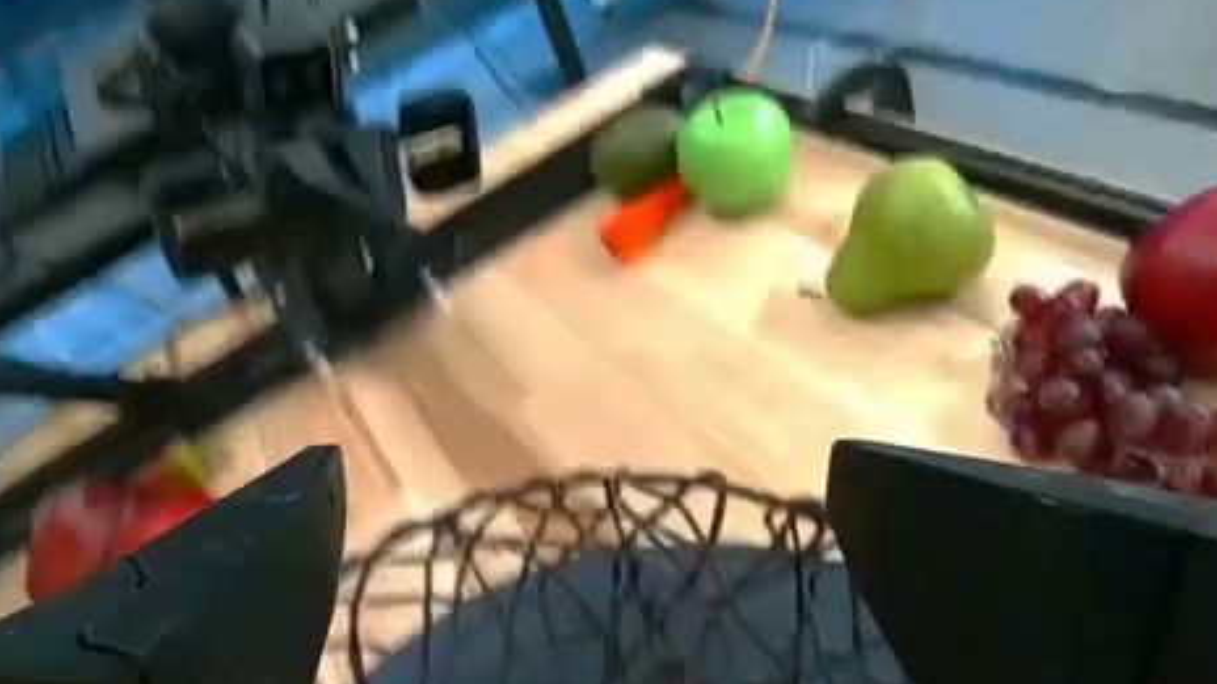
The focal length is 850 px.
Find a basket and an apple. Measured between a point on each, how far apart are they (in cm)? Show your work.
Basket: pixel (604, 601), depth ≈ 40.6 cm
Apple: pixel (738, 132), depth ≈ 58.1 cm
Gap across the image ≈ 28.8 cm
Depth gap = 58.1 - 40.6 = 17.5 cm
Straight-line distance = √(gap across the image² + depth gap²) = √(28.8² + 17.5²) = 33.7 cm
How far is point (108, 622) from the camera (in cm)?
6.1
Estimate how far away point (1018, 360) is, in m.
0.392
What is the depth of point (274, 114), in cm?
45.4
